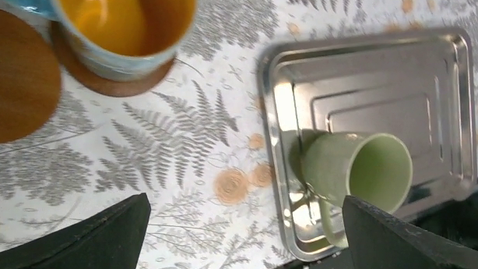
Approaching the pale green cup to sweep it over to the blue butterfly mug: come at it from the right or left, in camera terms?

Right.

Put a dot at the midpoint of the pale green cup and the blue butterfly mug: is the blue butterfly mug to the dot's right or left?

Left.

